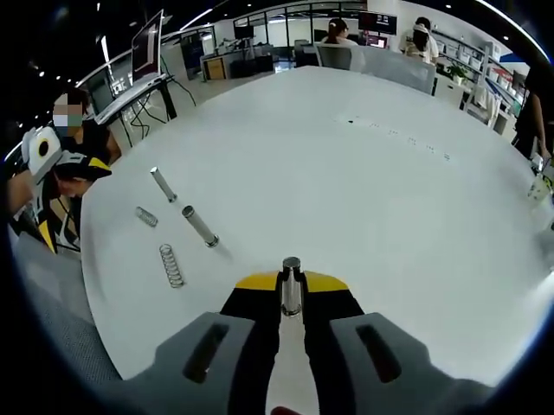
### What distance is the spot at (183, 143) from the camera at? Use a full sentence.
The spot at (183, 143) lies at roughly 355 mm from the camera.

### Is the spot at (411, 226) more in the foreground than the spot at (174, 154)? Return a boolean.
true

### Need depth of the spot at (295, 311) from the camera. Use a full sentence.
The z-distance from the camera to the spot at (295, 311) is 128 mm.

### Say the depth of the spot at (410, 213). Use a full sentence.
In this image, the depth of the spot at (410, 213) is roughly 187 mm.

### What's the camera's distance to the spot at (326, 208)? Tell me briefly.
The depth at the spot at (326, 208) is 204 mm.

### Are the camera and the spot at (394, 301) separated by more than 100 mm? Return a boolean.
true

